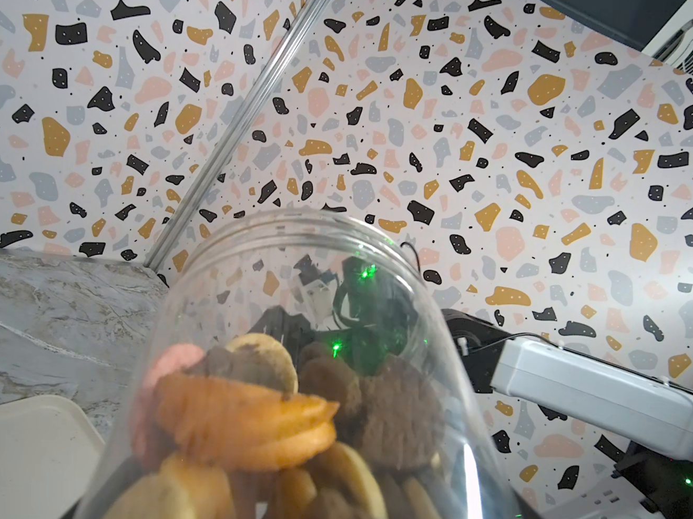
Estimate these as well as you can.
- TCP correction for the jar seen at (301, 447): Left by 0 cm, then up by 4 cm
